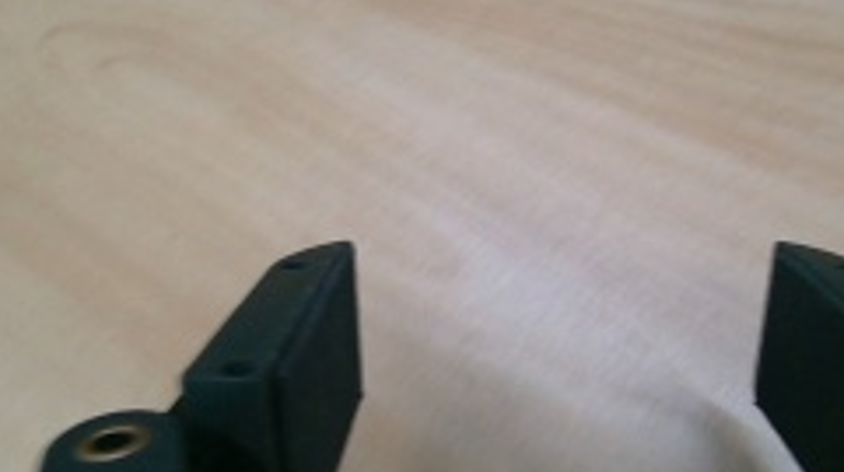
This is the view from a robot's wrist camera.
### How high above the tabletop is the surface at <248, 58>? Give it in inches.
0.0

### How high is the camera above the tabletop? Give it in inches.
4.4

